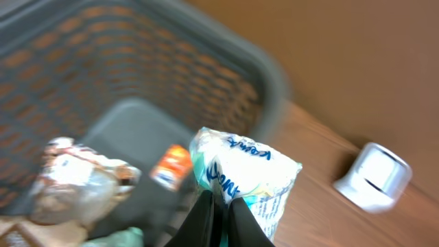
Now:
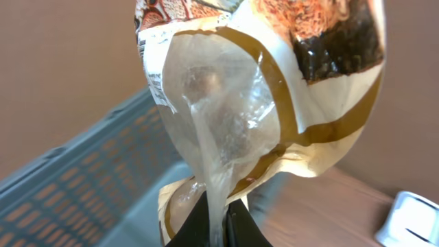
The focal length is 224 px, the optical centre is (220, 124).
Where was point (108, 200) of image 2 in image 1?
[16, 156]
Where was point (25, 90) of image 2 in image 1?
out of view
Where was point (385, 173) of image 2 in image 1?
[356, 122]
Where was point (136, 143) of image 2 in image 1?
[46, 77]
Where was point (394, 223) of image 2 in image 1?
[356, 174]
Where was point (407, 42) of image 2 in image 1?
out of view
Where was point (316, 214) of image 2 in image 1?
hidden
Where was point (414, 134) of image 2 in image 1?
[403, 85]
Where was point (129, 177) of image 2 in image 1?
[46, 124]
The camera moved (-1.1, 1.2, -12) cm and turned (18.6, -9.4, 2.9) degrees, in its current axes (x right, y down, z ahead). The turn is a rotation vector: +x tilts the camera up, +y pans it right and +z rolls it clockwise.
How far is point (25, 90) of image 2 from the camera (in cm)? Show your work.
Same point in image 1: out of view, so can't triangulate
Depth ≈ 41.9 cm
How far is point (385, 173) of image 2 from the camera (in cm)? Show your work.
Same point in image 1: (356, 122)
Lens distortion: small
Without the rotation = (356, 122) rotated by (-18.6, 9.4, -2.9) degrees = (423, 193)
Parallax in x = 423 - 385 = 38 px
Pixels from centre = 423 - 220 = 203 px
Depth = (focal length × move right - pixels from centre × move ahead) / parallax = (224 × (-1.1) - 203 × (-12)) / 38 = (-246.4 - (-2436)) / 38 = 2189.6 / 38 = 57.6 cm
